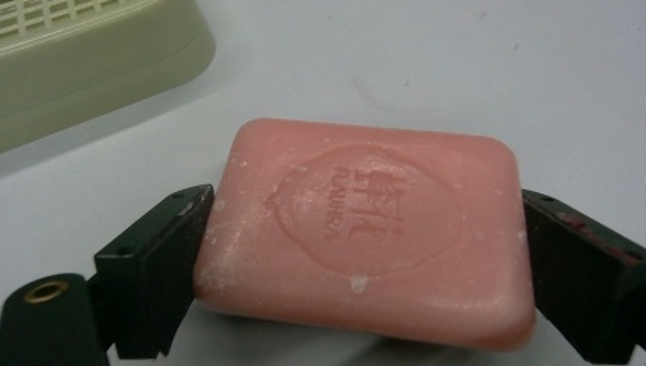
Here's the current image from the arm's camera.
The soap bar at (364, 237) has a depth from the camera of 7.1 cm.
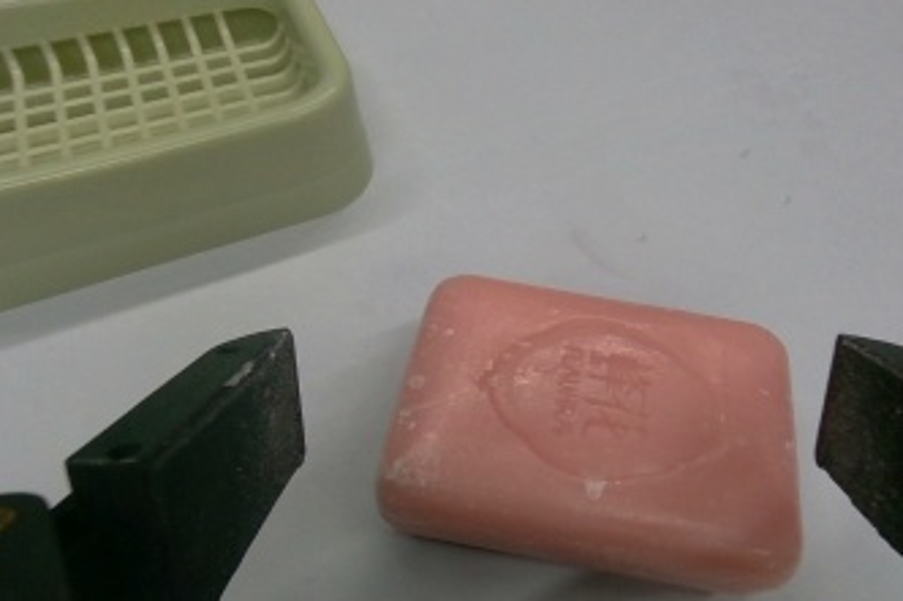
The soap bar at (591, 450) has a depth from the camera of 10.8 cm.
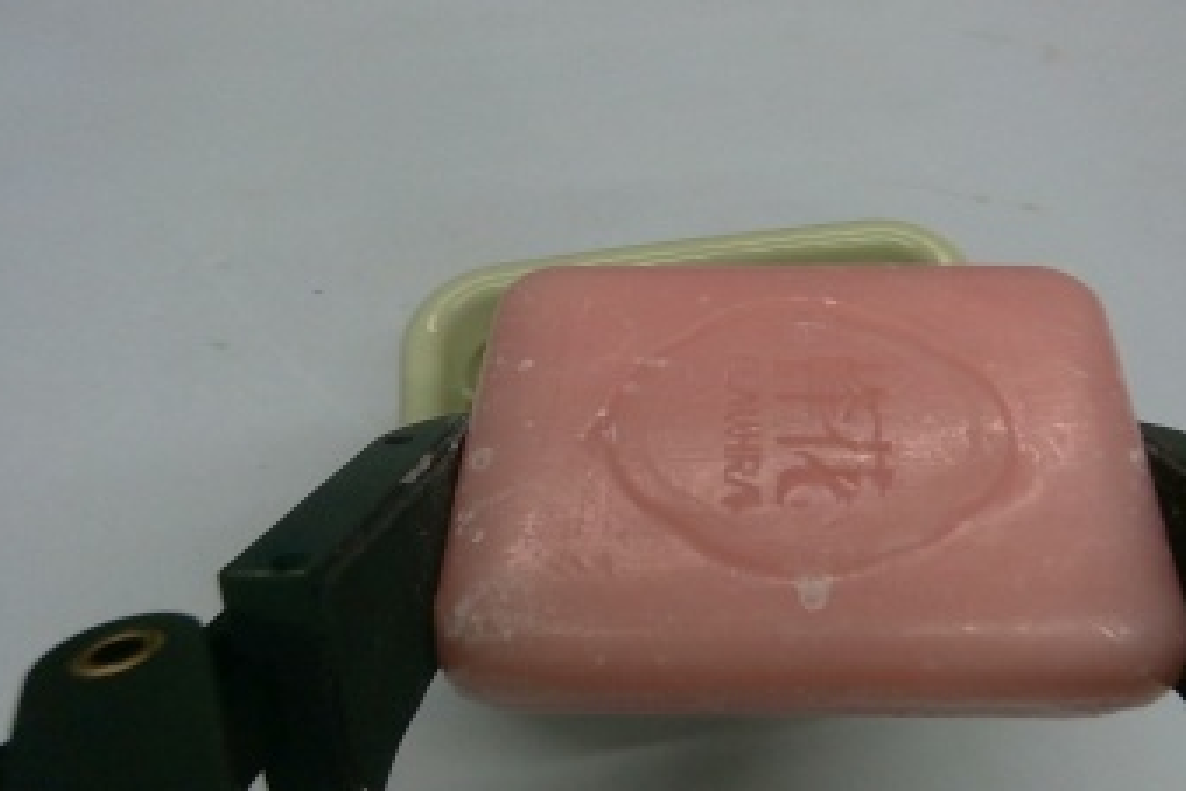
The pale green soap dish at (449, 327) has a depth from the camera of 15.7 cm.
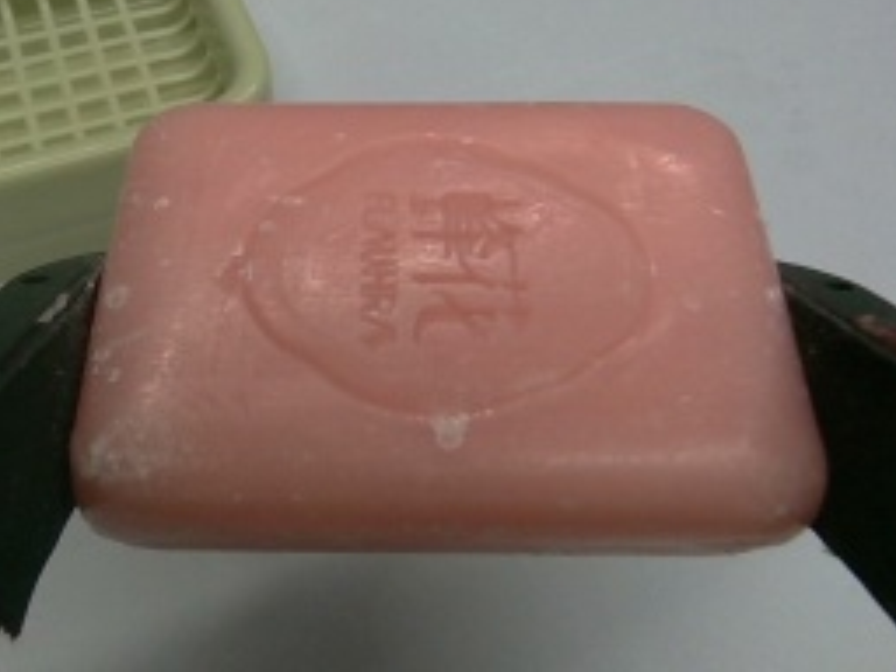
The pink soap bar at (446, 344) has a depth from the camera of 7.4 cm.
